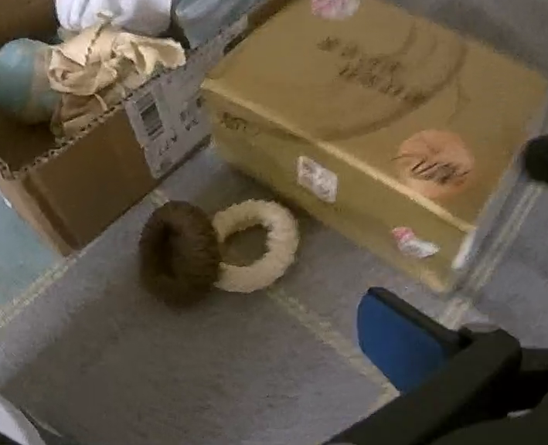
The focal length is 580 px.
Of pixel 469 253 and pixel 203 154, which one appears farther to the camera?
pixel 203 154

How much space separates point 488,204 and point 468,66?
70 millimetres

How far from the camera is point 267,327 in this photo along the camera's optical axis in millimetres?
245

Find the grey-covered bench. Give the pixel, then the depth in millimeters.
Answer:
(180, 364), 238 millimeters

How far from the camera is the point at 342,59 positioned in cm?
24.0

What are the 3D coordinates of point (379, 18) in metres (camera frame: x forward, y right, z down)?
(0.253, 0.051, -0.092)

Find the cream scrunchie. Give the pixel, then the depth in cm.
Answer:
[257,248], 26.3 cm

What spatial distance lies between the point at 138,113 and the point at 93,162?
0.094ft

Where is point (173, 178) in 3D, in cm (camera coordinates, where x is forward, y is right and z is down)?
(28.8, -5.1, -2.2)

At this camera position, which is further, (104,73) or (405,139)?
(104,73)

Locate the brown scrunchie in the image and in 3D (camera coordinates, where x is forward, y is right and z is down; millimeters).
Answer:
[178,252], at (246, -41, 13)

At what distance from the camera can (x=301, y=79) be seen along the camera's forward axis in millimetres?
236

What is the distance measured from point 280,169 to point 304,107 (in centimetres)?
3.4

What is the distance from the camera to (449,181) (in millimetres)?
205

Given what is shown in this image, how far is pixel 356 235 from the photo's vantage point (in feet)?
0.822

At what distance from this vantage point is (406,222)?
21.8 cm

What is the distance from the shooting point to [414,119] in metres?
0.220

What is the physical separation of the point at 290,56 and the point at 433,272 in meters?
0.110

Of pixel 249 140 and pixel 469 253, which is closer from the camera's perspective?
pixel 469 253

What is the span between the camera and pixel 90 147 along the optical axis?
227 millimetres
